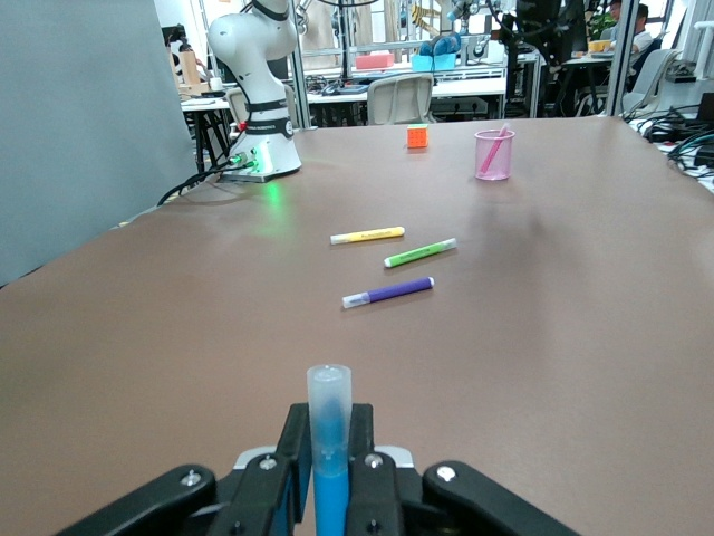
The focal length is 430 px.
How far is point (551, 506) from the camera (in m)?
0.321
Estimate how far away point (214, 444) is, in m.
0.400
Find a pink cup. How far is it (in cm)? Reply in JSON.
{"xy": [494, 155], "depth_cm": 97.2}
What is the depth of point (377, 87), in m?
2.446
